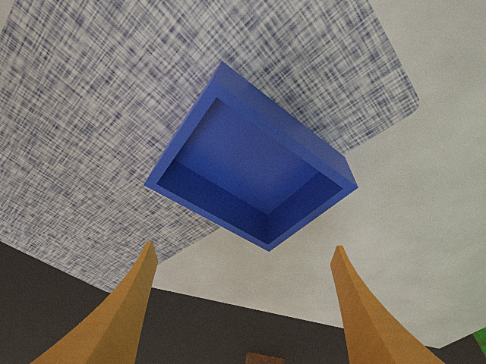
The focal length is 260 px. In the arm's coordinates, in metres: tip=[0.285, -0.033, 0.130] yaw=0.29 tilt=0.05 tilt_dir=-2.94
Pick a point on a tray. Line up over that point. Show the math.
Tray: pixel (249, 164)
Spot straight below the gripper: (251, 148)
Gap right in the picture ~ -0.001 m
Gap up in the picture ~ -0.016 m
Picture right, in the arm's axes = (cos(yaw), sin(yaw)) = (cos(0.29), sin(0.29)) = (0.958, 0.286)
Picture up, in the arm's axes = (-sin(yaw), cos(yaw)) = (-0.286, 0.958)
Move = gap right * picture right + gap up * picture up = -0.001 * (0.958, 0.286) + (-0.016) * (-0.286, 0.958) = (0.004, -0.016) m
New position = tip + move = (0.285, -0.033) + (0.004, -0.016) = (0.289, -0.049) m
Distance to move = sqrt(0.004**2 + (-0.016)**2) = 0.016 m
Lined up before moving (within 0.02 m)? 0.016 < 0.02, so yes
